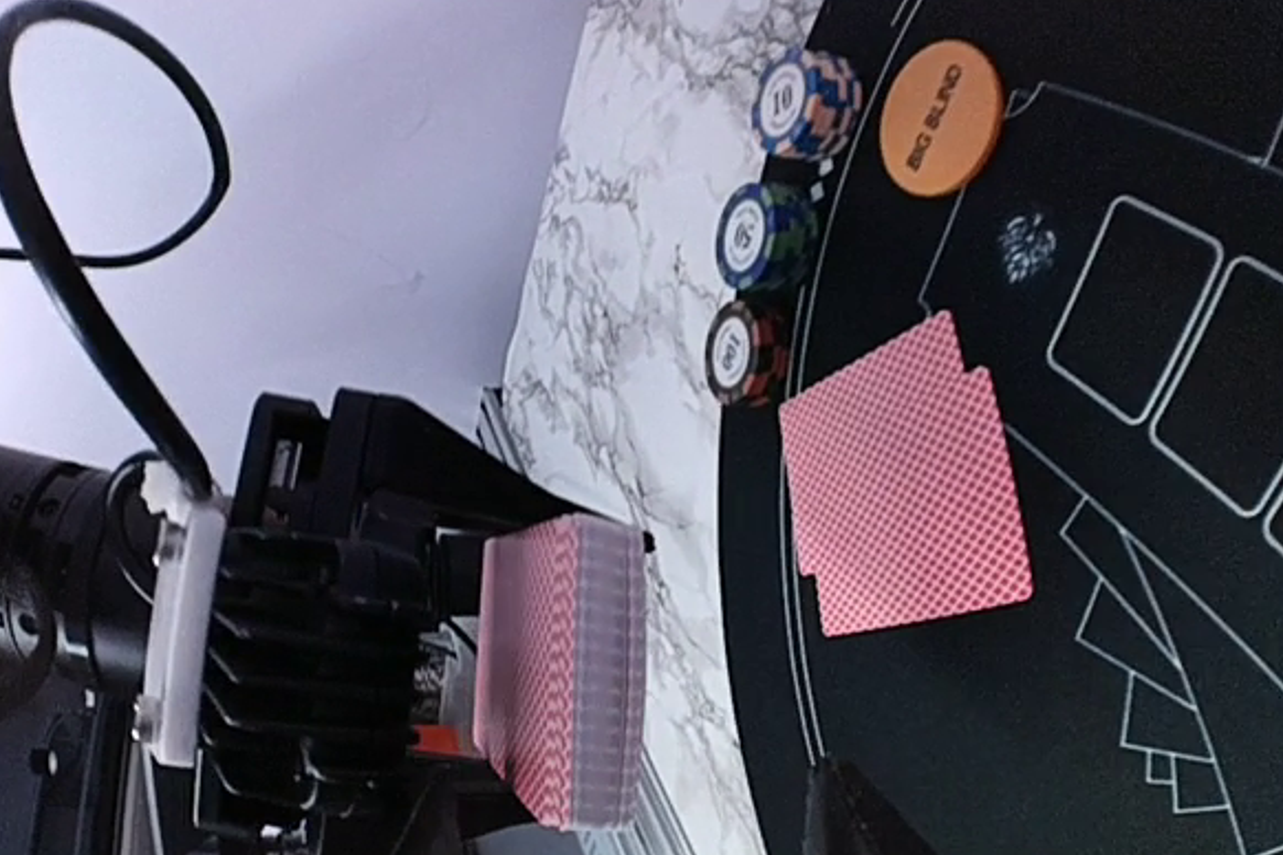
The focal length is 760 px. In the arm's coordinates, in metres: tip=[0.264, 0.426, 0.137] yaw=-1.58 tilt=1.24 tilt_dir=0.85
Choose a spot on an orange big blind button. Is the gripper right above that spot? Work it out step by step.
Orange big blind button: pixel (944, 106)
Where the gripper would land: (633, 804)
Offset right in the picture ≈ -0.027 m, after correcting for the viewing angle (in raw pixels, the point is right of the landing spot)
Offset up in the picture ≈ 0.161 m
Picture right, in the arm's axes = (cos(yaw), sin(yaw)) = (cos(-1.58), sin(-1.58)) = (-0.009, -1.000)
Picture up, in the arm's axes = (-sin(yaw), cos(yaw)) = (1.000, -0.009)
Move = offset right × picture right + offset up × picture up = -0.027 × (-0.009, -1.000) + 0.161 × (1.000, -0.009) = (0.161, 0.026) m
New position = tip + move = (0.264, 0.426) + (0.161, 0.026) = (0.425, 0.452) m
Length of the move = √(0.161² + 0.026²) = 0.163 m
Lined up (within 0.02 m)? 0.163 ≥ 0.02, so no
